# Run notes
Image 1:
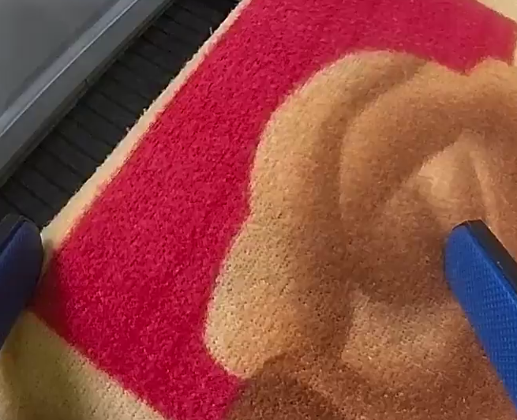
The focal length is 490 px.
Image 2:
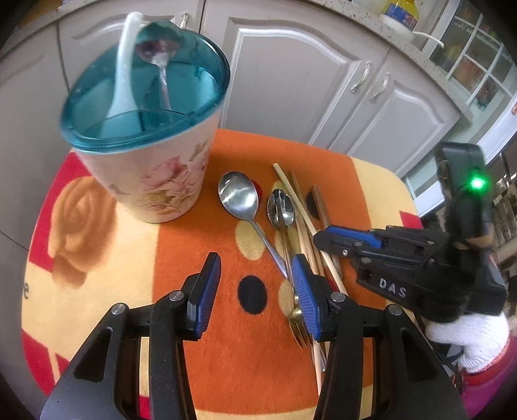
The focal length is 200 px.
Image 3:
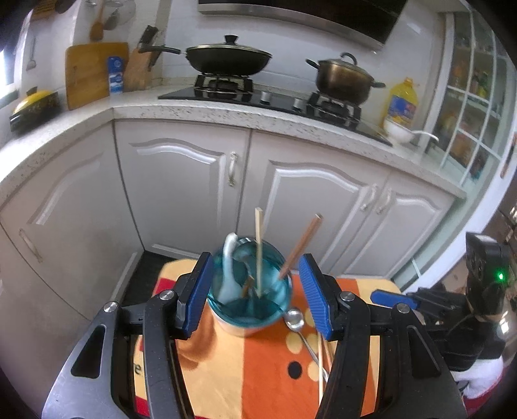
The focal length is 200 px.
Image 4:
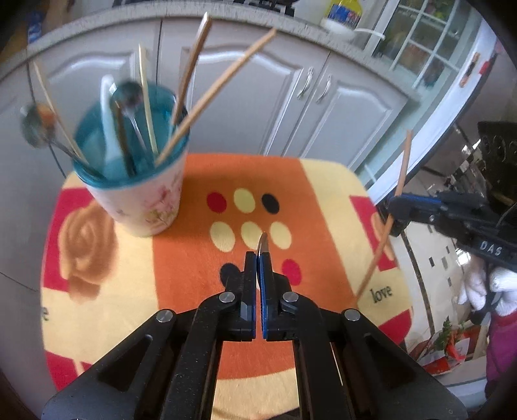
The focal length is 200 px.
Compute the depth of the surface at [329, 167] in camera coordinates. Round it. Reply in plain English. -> It's about 16 inches away.
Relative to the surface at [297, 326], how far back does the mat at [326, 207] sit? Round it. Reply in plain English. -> by 10 inches
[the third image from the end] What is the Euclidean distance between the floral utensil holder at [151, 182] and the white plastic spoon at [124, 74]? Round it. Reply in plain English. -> I get 4 inches.
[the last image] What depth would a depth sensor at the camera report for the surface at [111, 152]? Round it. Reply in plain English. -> About 6 inches.
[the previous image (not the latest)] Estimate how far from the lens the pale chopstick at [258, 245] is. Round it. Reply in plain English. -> I'd say 11 inches.
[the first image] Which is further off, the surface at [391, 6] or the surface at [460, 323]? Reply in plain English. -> I think the surface at [391, 6].
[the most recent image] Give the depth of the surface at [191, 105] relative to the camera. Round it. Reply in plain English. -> The surface at [191, 105] sits about 19 inches away.
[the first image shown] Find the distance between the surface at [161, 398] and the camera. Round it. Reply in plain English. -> Maybe 4 inches.
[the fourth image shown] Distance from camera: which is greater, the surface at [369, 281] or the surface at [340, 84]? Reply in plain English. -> The surface at [340, 84] is more distant.
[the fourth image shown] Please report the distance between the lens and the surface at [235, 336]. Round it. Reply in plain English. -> Roughly 3 inches from the viewpoint.
